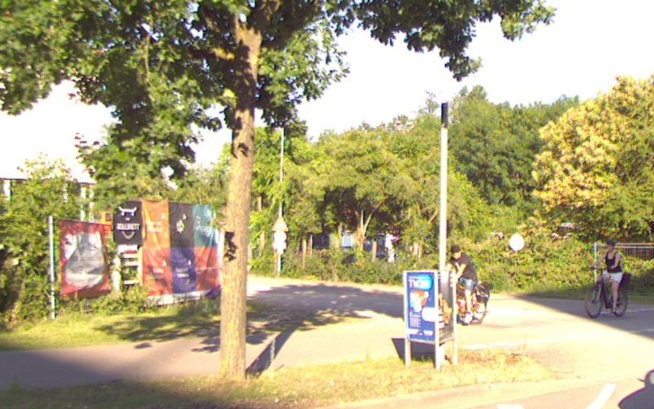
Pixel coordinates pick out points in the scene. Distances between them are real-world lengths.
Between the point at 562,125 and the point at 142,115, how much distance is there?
31949 millimetres

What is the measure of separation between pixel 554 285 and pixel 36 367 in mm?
23219

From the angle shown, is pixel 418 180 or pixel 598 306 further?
pixel 418 180

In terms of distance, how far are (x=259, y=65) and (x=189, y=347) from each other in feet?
16.6

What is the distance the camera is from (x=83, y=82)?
984cm

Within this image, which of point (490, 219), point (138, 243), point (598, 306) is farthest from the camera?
point (490, 219)

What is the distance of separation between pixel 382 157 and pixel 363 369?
28.3 m

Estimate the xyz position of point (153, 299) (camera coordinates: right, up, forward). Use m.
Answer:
(-4.17, -2.23, 20.33)

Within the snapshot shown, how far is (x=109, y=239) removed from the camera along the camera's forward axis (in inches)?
734

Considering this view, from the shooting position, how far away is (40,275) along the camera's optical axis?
15580mm

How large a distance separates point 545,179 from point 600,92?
4408 mm

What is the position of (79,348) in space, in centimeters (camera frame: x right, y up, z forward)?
(-340, -192, 1158)

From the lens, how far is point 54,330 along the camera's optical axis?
45.0ft

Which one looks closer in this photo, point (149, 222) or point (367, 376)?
point (367, 376)

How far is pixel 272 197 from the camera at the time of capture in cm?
4390

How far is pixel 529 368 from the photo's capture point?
10.1 m

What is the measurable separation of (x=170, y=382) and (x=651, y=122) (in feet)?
94.3

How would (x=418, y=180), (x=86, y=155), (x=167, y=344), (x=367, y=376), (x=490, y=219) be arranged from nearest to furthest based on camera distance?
(x=86, y=155), (x=367, y=376), (x=167, y=344), (x=418, y=180), (x=490, y=219)

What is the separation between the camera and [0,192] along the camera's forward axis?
20571 millimetres

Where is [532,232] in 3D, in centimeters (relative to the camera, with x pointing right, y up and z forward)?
(811, -105, 3275)

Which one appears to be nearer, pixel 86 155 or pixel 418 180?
pixel 86 155

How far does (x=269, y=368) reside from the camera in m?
10.1

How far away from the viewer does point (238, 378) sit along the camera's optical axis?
8323 mm
